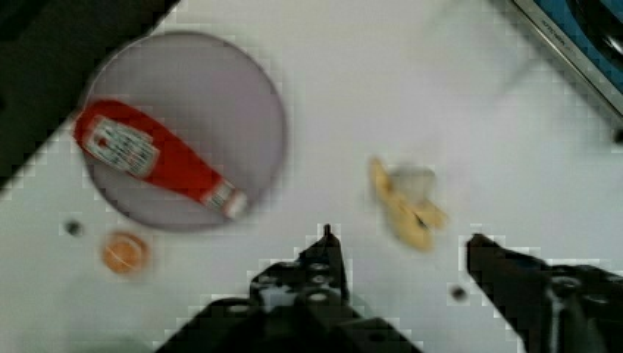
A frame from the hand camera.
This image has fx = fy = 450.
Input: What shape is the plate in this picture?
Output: The plate is round.
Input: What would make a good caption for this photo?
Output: A robot gripper reaches over a table with a red bottle on a plate and a small yellow object nearby.
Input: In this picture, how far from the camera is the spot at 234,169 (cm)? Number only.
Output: 56.0
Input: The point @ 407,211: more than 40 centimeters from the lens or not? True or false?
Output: true
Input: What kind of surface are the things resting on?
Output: They are resting on a pale, whitish flat surface.
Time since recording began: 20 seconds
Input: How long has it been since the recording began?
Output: It has been 20 seconds since the recording began.
